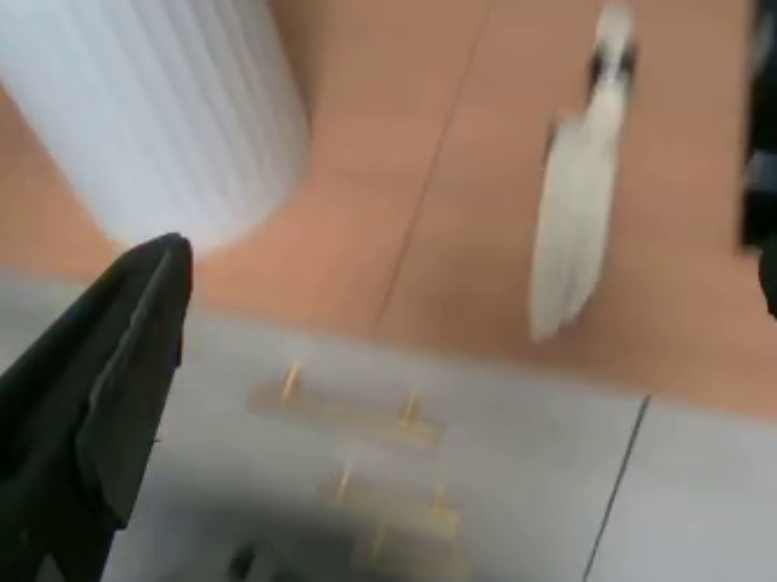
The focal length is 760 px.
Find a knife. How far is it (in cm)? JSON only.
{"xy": [580, 180], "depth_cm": 42.6}
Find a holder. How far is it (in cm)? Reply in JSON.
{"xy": [126, 52], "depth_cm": 35.5}
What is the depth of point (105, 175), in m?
0.402
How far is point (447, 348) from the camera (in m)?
0.401
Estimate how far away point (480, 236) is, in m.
0.431
